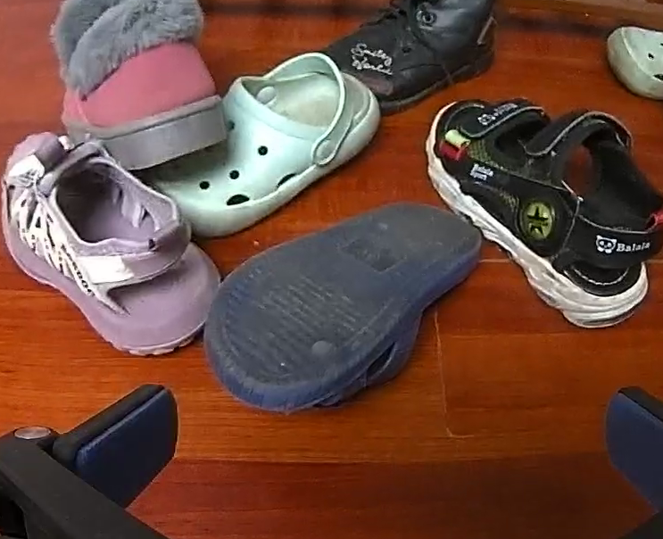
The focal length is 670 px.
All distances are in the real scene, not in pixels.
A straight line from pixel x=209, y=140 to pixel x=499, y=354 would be 206 mm long.
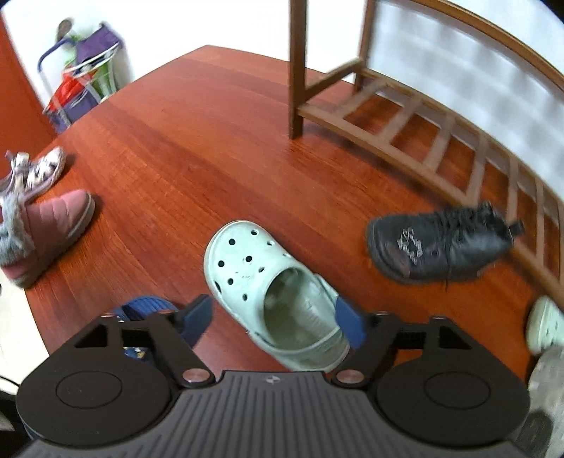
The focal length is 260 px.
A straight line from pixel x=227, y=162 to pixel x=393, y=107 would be 306 mm long.
